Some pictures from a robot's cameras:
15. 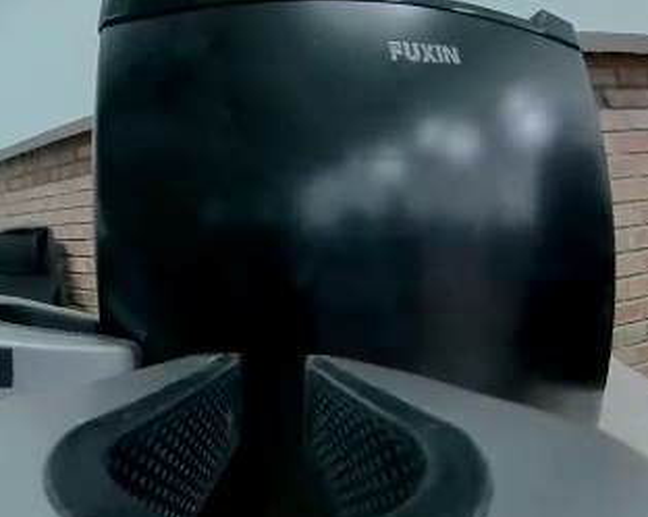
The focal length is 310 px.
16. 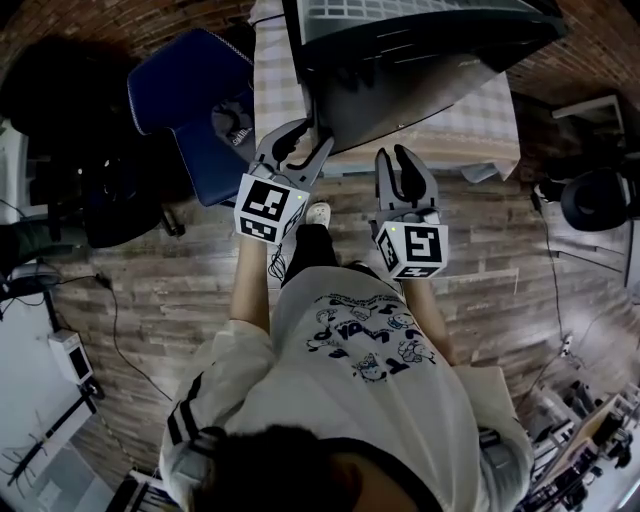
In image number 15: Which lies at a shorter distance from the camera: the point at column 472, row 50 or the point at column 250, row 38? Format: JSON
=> {"value": "point at column 250, row 38"}
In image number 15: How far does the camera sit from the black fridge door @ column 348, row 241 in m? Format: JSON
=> {"value_m": 0.155}
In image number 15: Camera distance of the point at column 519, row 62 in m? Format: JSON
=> {"value_m": 0.171}
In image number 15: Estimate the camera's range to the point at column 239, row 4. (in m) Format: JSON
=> {"value_m": 0.129}
